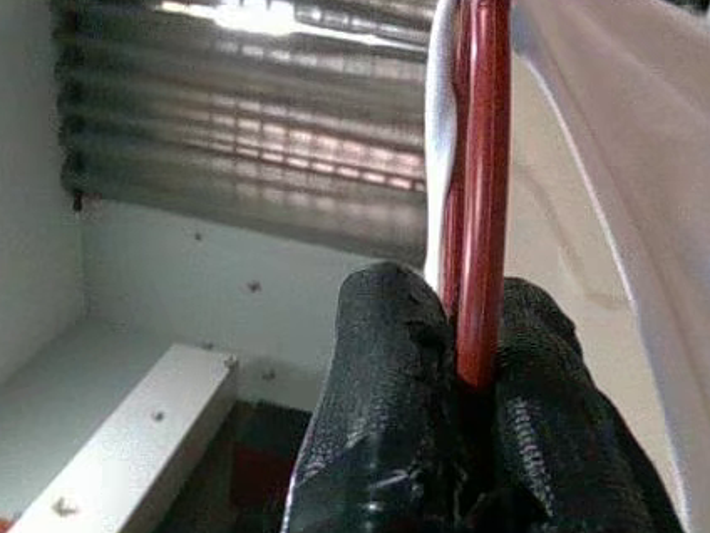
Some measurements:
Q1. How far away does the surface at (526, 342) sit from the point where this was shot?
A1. approx. 0.071 m

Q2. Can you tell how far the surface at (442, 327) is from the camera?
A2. approx. 0.071 m

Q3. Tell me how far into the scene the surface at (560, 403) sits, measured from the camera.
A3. approx. 0.063 m

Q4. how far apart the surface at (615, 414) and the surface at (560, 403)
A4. approx. 0.008 m

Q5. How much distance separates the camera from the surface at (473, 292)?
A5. approx. 0.069 m

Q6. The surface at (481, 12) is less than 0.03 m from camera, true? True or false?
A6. false

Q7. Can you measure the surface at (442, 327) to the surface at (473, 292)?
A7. approx. 0.005 m

